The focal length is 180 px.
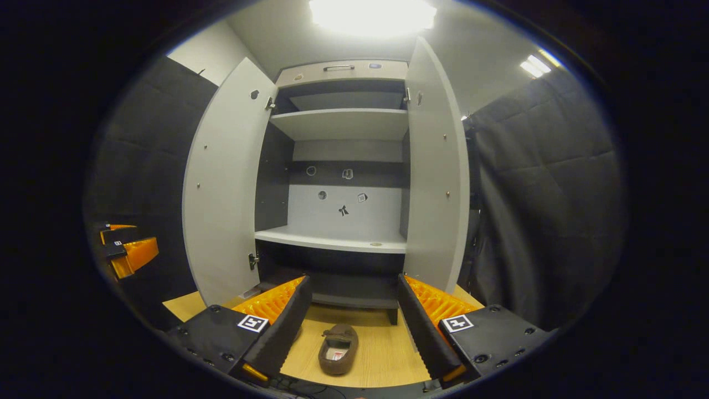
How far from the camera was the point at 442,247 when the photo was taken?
21.8 cm

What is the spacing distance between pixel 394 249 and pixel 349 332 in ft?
1.045

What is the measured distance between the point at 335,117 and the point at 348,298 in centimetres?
65.3

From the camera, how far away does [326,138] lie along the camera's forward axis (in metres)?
0.718

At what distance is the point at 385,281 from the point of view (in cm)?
59.0

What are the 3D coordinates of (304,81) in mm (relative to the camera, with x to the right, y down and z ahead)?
(-191, -512, 481)

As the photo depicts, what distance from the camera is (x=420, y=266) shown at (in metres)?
0.299

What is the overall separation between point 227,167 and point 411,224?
1.614ft

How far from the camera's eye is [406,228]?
1.781 ft

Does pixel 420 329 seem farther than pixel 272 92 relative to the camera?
No

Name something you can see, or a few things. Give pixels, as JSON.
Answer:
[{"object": "wood floor", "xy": [382, 354]}]

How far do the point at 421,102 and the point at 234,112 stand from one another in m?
0.464

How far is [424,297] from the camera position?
0.099 metres

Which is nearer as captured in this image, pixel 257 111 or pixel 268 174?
pixel 257 111

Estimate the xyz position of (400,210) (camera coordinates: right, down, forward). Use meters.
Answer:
(0.185, 0.034, 0.715)

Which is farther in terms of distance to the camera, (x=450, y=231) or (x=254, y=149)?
(x=254, y=149)

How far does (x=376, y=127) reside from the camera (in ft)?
1.958

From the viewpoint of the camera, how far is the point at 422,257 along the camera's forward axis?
29.9cm
